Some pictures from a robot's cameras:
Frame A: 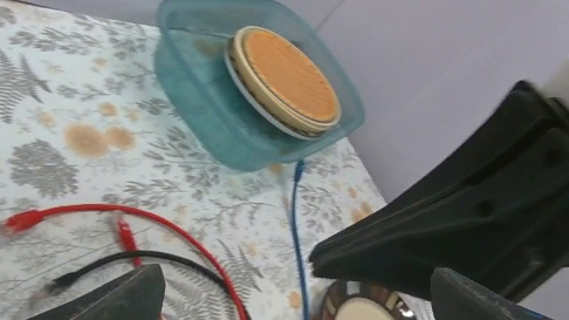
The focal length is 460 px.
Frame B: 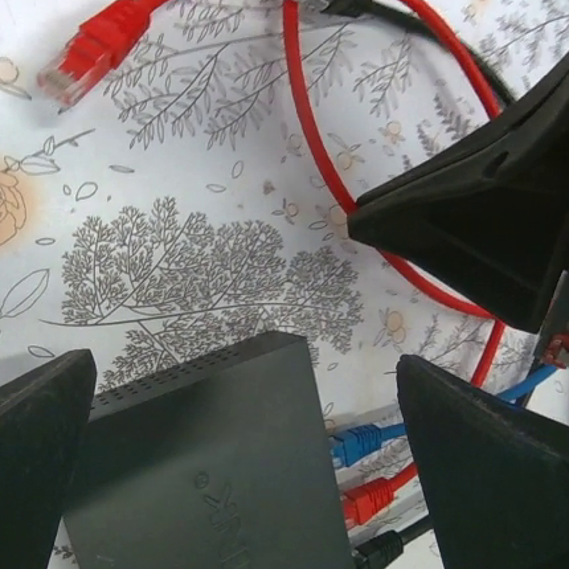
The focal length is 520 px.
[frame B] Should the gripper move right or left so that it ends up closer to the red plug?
Left

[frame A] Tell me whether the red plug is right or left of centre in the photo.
Left

